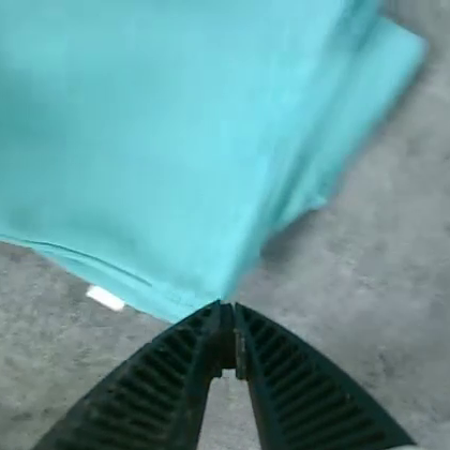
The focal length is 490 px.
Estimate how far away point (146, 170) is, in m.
0.194
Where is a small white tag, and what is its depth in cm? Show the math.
Pixel: (104, 298)
Edge pixels: (88, 288), (122, 308)
Span in pixels = √((122 - 88)² + (308 - 288)²) = 39 px
Real span ≈ 1.8 cm
Distance = focal length · real span / span in pixels = 490 · 1.8 / 39 = 22.6 cm
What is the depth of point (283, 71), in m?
0.175
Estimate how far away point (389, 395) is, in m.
0.243
